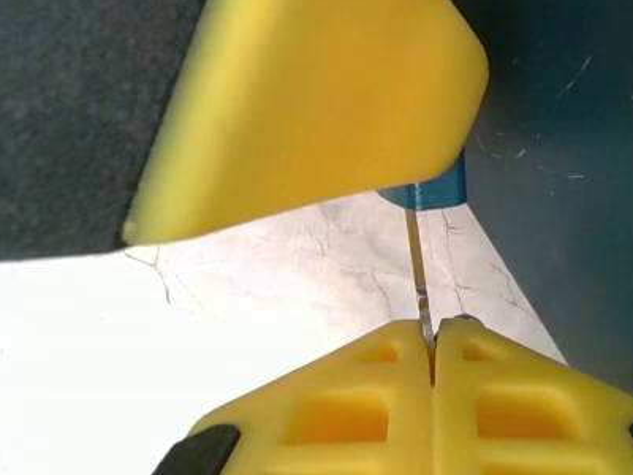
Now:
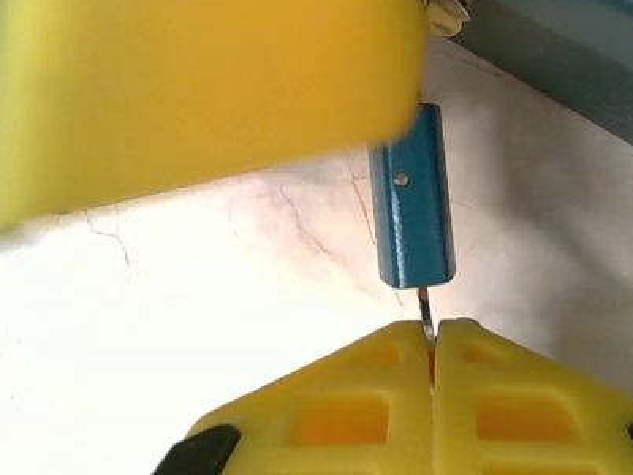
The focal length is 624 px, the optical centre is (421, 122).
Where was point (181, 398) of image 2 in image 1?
hidden
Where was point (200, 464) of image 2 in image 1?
on the gripper
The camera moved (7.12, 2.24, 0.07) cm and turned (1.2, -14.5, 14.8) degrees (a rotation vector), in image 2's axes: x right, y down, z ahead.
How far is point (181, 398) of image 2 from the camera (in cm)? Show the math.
Match in image 1: hidden, so can't triangulate
Estimated depth ≈ 14.5 cm
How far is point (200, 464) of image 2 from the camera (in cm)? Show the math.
Match in image 1: it moves with the camera, so can't triangulate
Estimated depth ≈ 5.8 cm
